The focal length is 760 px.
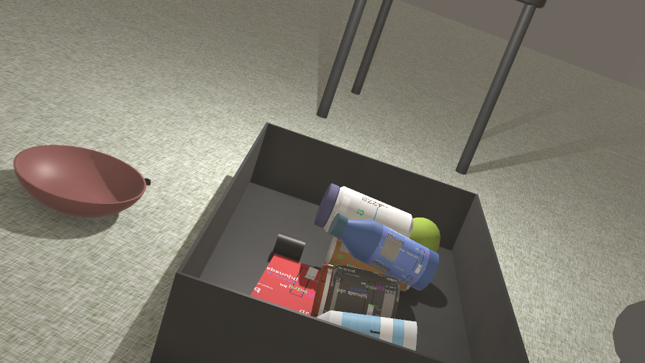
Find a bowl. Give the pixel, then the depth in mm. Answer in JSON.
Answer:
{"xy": [78, 180], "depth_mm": 1151}

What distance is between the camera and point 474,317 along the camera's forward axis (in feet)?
3.614

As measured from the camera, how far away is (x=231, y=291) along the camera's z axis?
0.782m

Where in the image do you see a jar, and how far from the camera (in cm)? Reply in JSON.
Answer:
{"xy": [355, 292], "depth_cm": 94.0}

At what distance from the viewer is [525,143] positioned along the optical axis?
241.3 centimetres

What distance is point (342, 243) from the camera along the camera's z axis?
1147 mm

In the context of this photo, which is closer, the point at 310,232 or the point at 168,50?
the point at 310,232

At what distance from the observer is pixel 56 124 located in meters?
1.341

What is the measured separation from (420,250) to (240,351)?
0.962 ft

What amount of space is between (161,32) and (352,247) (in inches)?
56.33

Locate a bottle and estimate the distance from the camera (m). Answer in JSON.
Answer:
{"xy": [386, 251], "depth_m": 0.965}

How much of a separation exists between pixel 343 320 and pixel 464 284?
15.35 inches

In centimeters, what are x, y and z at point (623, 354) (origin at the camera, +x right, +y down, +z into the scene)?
(33.2, 19.1, 83.3)

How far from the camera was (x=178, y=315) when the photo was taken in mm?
797

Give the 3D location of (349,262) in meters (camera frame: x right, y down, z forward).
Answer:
(0.041, 0.123, 1.145)

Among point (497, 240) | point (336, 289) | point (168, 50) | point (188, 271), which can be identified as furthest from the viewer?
point (168, 50)

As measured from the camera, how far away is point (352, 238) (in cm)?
96.6

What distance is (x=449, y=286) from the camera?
4.089ft

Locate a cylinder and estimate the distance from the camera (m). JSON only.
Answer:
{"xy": [289, 246], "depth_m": 1.126}

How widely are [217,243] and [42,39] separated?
0.935m

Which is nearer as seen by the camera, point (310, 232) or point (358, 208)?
point (358, 208)
